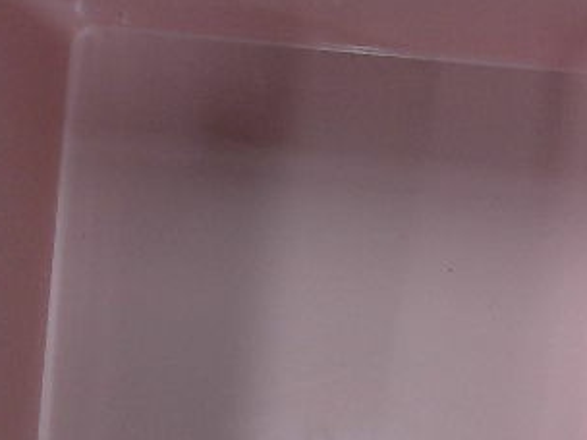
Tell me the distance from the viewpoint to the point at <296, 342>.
approx. 344 millimeters
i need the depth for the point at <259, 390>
approx. 344 millimeters
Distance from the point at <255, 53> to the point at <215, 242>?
approx. 74 millimeters
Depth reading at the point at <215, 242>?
approx. 346 millimeters
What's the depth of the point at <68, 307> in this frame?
approx. 349 millimeters
